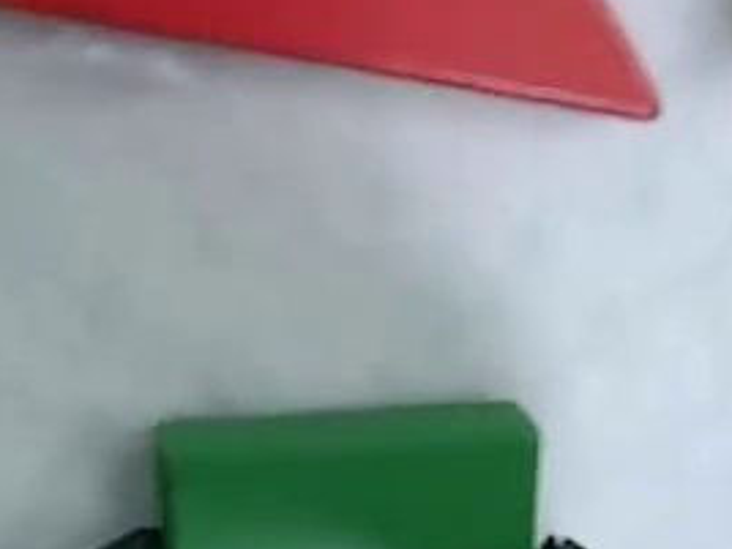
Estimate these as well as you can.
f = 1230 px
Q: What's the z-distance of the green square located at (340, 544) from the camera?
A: 11.1 cm
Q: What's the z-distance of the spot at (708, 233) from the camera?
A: 11.7 cm
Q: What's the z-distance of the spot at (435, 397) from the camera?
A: 11.7 cm
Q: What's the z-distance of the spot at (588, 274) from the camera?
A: 11.6 cm
